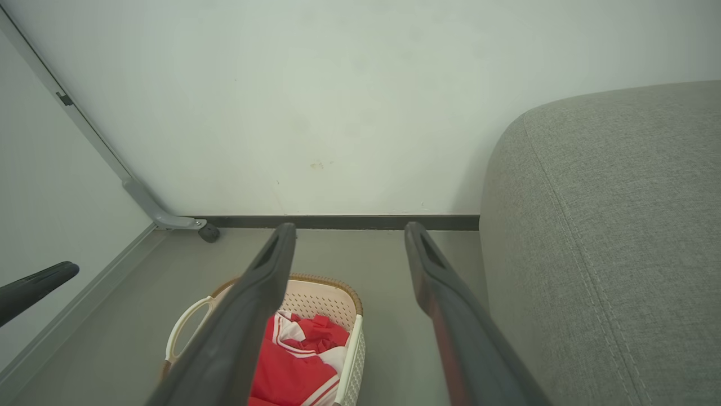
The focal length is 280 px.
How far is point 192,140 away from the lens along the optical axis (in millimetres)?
686

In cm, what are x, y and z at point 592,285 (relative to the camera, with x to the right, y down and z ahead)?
(16.1, 4.2, 18.7)

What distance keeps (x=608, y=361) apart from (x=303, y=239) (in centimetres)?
70.0

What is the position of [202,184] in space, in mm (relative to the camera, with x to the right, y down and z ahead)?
(-470, -120, 793)

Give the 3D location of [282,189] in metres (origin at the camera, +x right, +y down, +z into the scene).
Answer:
(-0.215, -0.096, 0.732)

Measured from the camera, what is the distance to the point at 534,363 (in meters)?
0.218

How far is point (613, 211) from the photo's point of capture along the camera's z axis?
8.23 inches

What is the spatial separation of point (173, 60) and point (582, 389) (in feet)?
2.605

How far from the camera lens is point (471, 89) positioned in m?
0.457

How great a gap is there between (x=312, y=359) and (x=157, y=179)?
0.753 meters

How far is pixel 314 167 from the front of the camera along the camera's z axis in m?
0.654

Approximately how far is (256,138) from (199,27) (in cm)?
22.9

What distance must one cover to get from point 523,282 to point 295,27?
1.693 ft

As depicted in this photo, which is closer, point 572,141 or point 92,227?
point 572,141

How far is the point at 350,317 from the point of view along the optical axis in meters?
0.504

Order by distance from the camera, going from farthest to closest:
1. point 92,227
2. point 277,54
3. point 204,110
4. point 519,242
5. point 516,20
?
1. point 92,227
2. point 204,110
3. point 277,54
4. point 516,20
5. point 519,242

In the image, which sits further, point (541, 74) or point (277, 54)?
point (277, 54)

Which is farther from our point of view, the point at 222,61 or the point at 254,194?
the point at 254,194

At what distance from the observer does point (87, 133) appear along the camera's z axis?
0.704 meters

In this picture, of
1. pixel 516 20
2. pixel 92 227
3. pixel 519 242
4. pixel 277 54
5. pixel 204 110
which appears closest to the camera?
pixel 519 242

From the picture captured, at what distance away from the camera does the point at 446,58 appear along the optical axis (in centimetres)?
43.6

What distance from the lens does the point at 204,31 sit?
0.496 metres

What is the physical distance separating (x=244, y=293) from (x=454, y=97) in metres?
0.503
